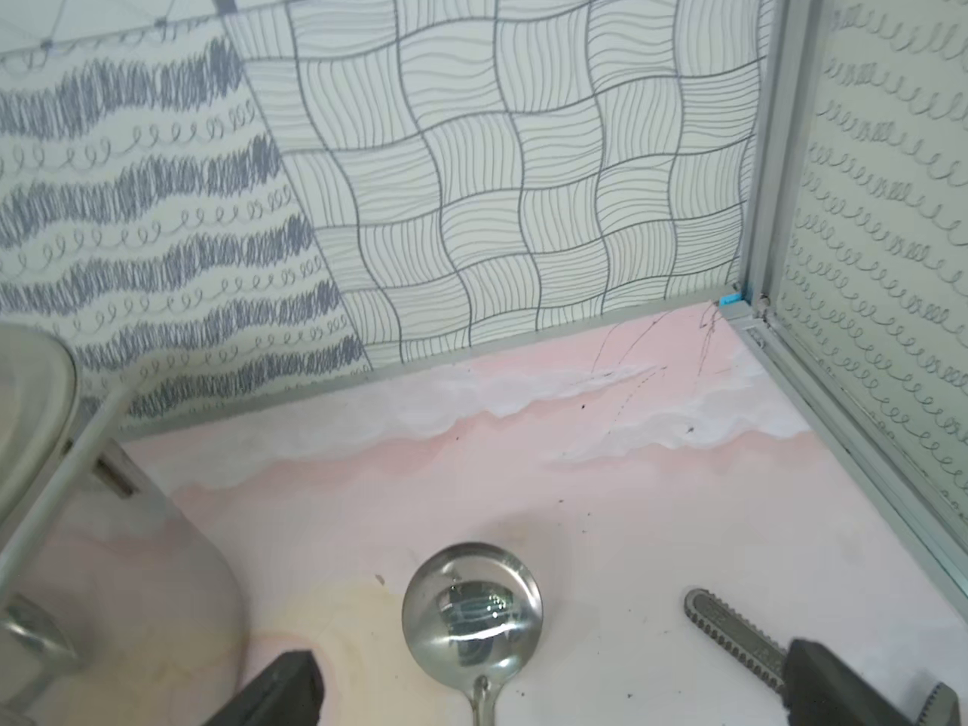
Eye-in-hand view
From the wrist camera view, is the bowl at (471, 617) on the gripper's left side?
yes
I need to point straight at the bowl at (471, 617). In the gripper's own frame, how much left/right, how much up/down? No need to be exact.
Go 4 cm left and 13 cm down.
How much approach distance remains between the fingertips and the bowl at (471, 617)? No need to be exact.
Looks like 12 cm.
